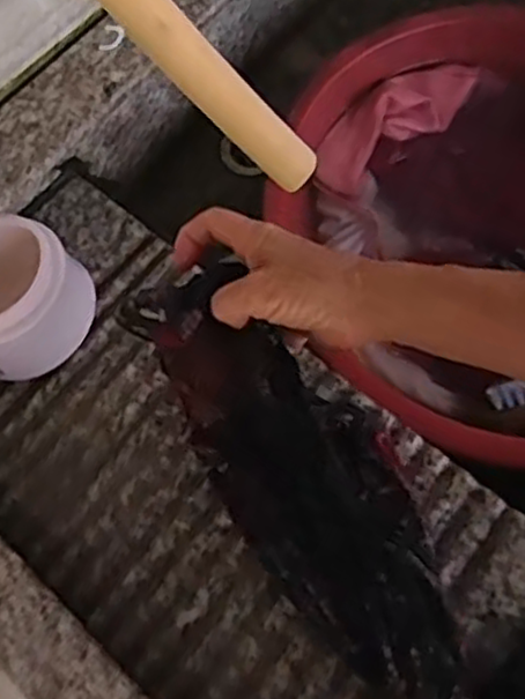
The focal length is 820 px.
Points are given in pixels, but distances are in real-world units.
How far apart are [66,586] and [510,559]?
0.862 feet

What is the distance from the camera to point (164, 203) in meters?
0.781

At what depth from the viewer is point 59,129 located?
55.1 cm

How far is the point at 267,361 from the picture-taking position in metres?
0.473

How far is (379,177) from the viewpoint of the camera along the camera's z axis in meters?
0.689

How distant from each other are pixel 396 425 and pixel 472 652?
0.421 ft

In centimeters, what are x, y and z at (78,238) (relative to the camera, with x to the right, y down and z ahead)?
(-14.4, -8.9, 63.8)

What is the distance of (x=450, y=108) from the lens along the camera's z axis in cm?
68.5

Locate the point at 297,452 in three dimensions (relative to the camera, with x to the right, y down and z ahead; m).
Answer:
(0.018, 0.049, 0.447)

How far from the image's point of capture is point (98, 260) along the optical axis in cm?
62.9

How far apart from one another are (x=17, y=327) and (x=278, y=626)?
247 millimetres

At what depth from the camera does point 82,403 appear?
1.932ft

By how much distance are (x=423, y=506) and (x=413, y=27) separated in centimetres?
38.9

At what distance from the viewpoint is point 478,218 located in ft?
2.194

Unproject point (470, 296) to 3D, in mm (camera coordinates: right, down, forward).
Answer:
(103, -28, 411)

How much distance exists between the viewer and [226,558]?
0.538 metres

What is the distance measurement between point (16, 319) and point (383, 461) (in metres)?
0.256
